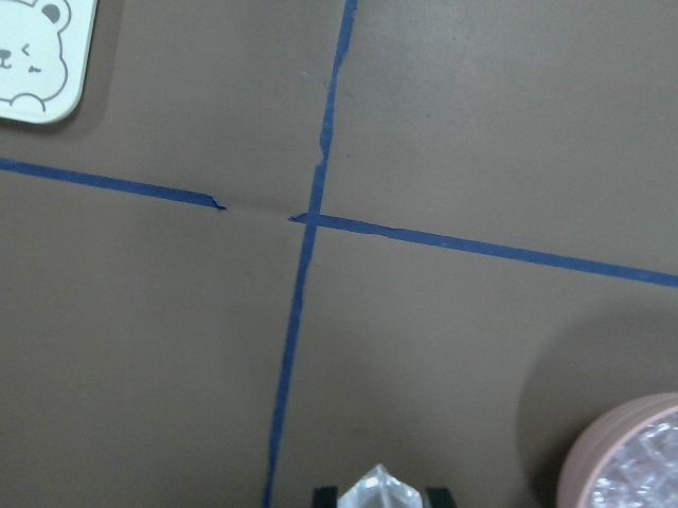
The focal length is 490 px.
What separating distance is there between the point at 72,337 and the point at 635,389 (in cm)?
47.9

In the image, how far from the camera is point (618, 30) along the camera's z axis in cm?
40.2

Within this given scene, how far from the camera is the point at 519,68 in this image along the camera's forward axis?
0.405m

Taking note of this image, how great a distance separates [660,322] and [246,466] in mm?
371

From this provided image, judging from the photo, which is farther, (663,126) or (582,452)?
(663,126)

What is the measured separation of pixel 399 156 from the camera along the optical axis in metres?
0.409

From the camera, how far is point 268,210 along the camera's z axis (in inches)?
16.22

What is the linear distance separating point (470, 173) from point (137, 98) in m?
0.286

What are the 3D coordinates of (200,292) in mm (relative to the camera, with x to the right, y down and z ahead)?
(-118, 34, 415)

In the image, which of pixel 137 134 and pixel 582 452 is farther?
pixel 137 134

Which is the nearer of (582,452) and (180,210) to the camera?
(582,452)

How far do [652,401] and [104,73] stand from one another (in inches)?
19.37

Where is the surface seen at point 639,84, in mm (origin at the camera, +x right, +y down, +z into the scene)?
(247, -139, 404)

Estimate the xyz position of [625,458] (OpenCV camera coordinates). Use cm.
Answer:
(20.9, 15.2, 35.8)

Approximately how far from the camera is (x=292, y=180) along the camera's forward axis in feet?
1.348

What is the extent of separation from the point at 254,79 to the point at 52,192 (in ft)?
0.642

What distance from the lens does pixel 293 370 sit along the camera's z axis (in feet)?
1.364

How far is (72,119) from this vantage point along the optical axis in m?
0.411

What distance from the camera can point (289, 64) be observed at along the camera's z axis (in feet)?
1.337

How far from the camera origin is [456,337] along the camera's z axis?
41.3 centimetres

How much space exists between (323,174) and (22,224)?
0.851ft
